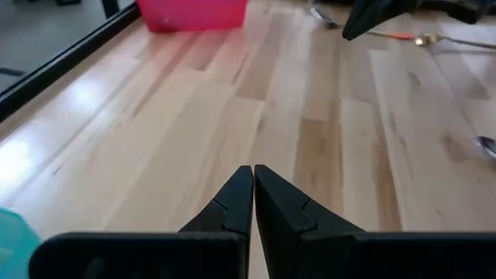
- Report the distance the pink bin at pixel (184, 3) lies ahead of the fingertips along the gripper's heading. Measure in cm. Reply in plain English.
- Measured along the approach axis, the fingertips are short of the pink bin at pixel (184, 3) by 38.0 cm.
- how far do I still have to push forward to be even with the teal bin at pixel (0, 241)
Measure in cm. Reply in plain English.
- The forward distance from the fingertips along the gripper's axis to the teal bin at pixel (0, 241) is 1.4 cm.
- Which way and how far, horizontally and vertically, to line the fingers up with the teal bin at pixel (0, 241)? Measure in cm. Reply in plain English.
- Depth aside, aligning with the teal bin at pixel (0, 241) needs a move of 12.9 cm left and 4.6 cm down.
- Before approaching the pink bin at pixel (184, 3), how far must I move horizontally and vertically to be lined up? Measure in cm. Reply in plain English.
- The gripper is lined up with the pink bin at pixel (184, 3) once it moves 8.5 cm left and 10.0 cm up.
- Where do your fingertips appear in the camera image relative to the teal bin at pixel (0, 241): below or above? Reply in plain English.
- The fingertips appear above the teal bin at pixel (0, 241) in the camera image.
